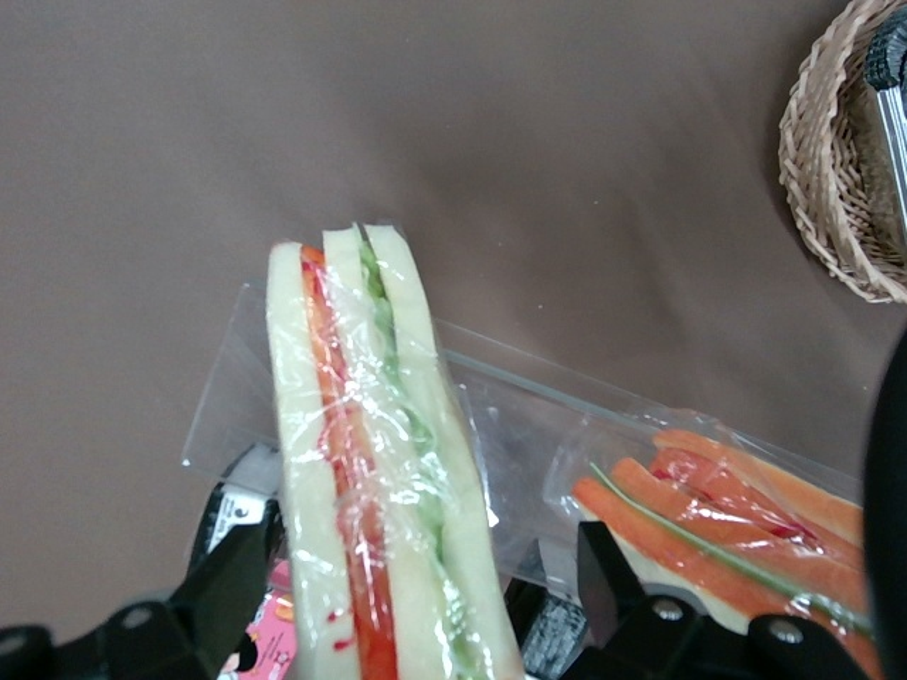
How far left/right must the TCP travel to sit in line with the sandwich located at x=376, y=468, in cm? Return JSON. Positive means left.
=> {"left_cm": 1.1}
